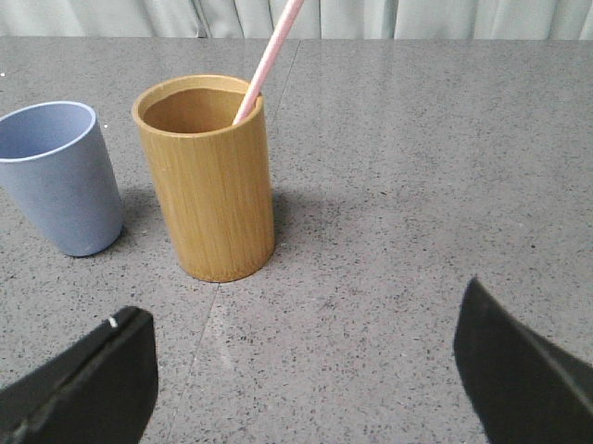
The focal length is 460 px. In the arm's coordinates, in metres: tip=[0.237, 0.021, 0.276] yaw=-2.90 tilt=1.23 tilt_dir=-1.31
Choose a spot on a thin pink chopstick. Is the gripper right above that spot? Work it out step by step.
Thin pink chopstick: pixel (270, 60)
Spot straight below the gripper: below the picture
Offset right in the picture ≈ -0.018 m
Offset up in the picture ≈ 0.209 m
Picture right, in the arm's axes = (cos(yaw), sin(yaw)) = (cos(-2.90), sin(-2.90)) = (-0.971, -0.239)
Picture up, in the arm's axes = (-sin(yaw), cos(yaw)) = (0.239, -0.971)
Move = offset right * picture right + offset up * picture up = -0.018 * (-0.971, -0.239) + 0.209 * (0.239, -0.971) = (0.067, -0.199) m
Target = tip + move = (0.237, 0.021) + (0.067, -0.199) = (0.304, -0.178) m
Distance to move = sqrt(0.067^2 + (-0.199)^2) = 0.210 m
Lined up (within 0.02 m)? 0.210 >= 0.02, so no
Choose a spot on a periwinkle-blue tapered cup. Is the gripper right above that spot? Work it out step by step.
Periwinkle-blue tapered cup: pixel (58, 177)
Spot straight below the gripper: below the picture
Offset right in the picture ≈ -0.166 m
Offset up in the picture ≈ 0.183 m
Picture right, in the arm's axes = (cos(yaw), sin(yaw)) = (cos(-2.90), sin(-2.90)) = (-0.971, -0.239)
Picture up, in the arm's axes = (-sin(yaw), cos(yaw)) = (0.239, -0.971)
Move = offset right * picture right + offset up * picture up = -0.166 * (-0.971, -0.239) + 0.183 * (0.239, -0.971) = (0.205, -0.138) m
Target = tip + move = (0.237, 0.021) + (0.205, -0.138) = (0.442, -0.117) m
Distance to move = sqrt(0.205^2 + (-0.138)^2) = 0.247 m
Lined up (within 0.02 m)? 0.247 >= 0.02, so no
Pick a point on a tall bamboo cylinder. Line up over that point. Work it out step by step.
Tall bamboo cylinder: pixel (211, 180)
Spot straight below the gripper: below the picture
Offset right in the picture ≈ -0.059 m
Offset up in the picture ≈ 0.160 m
Picture right, in the arm's axes = (cos(yaw), sin(yaw)) = (cos(-2.90), sin(-2.90)) = (-0.971, -0.239)
Picture up, in the arm's axes = (-sin(yaw), cos(yaw)) = (0.239, -0.971)
Move = offset right * picture right + offset up * picture up = -0.059 * (-0.971, -0.239) + 0.160 * (0.239, -0.971) = (0.096, -0.141) m
Target = tip + move = (0.237, 0.021) + (0.096, -0.141) = (0.333, -0.120) m
Distance to move = sqrt(0.096^2 + (-0.141)^2) = 0.171 m
Lined up before the move (within 0.02 m)? 0.171 >= 0.02, so no
